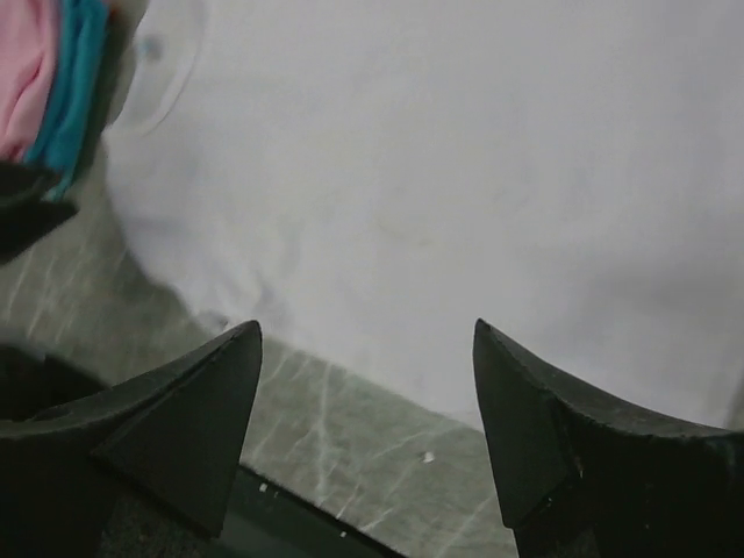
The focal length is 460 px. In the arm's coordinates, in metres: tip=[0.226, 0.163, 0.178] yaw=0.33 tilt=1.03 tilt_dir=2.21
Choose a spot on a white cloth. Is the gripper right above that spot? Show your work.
White cloth: at (365, 177)
Where the gripper would land: (493, 323)
Gap right in the picture ~ -0.094 m
Gap up in the picture ~ 0.109 m
Picture right, in the arm's axes = (cos(yaw), sin(yaw)) = (cos(0.33), sin(0.33)) = (0.946, 0.324)
Picture up, in the arm's axes = (-sin(yaw), cos(yaw)) = (-0.324, 0.946)
Move = gap right * picture right + gap up * picture up = -0.094 * (0.946, 0.324) + 0.109 * (-0.324, 0.946) = (-0.124, 0.073) m
Target = tip + move = (0.226, 0.163) + (-0.124, 0.073) = (0.102, 0.236) m
Distance to move = sqrt((-0.124)**2 + 0.073**2) = 0.144 m
Lined up (within 0.02 m)? 0.144 >= 0.02, so no
